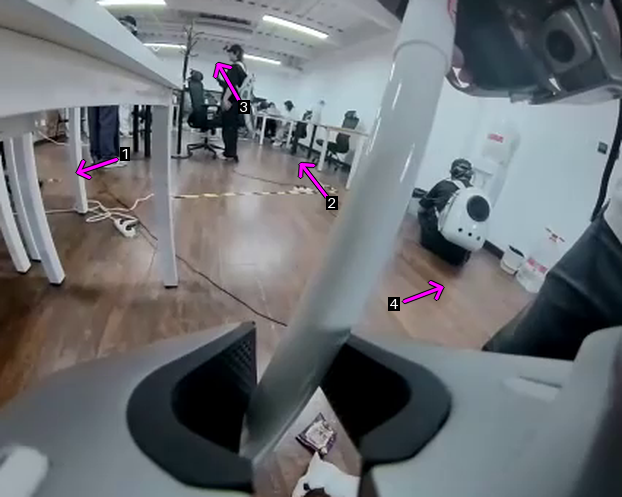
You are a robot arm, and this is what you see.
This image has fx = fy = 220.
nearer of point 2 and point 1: point 1
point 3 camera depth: 398 cm
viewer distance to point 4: 132 cm
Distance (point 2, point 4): 299 cm
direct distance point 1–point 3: 527 cm
